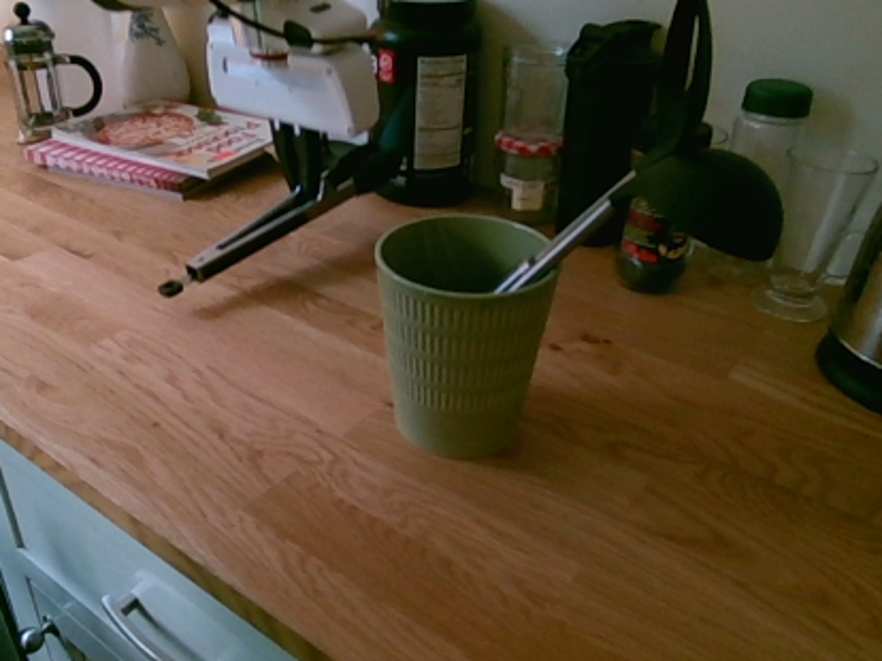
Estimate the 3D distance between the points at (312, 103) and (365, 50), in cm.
6.8
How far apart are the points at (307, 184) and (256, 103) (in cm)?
9.3
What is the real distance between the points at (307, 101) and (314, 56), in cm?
5.3
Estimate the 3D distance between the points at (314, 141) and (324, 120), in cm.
6.1
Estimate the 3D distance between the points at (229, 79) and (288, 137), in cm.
8.4
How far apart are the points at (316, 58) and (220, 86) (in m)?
0.160
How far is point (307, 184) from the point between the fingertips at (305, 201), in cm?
2.8
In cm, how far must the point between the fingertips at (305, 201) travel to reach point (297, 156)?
5.8
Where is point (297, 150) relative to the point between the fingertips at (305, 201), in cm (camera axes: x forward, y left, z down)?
-4.9, 0.5, -4.3
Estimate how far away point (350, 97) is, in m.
0.727
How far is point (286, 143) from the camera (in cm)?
82.7
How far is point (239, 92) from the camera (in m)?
0.825
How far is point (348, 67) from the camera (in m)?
0.721
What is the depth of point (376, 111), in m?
0.756
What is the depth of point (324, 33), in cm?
69.9
